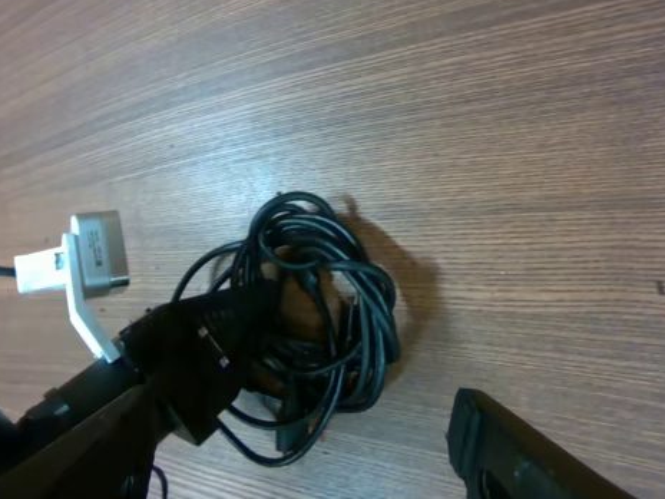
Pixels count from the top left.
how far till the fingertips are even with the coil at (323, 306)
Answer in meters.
0.173 m.
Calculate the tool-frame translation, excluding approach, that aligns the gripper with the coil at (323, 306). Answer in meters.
Right: 0.007 m / down: 0.086 m.
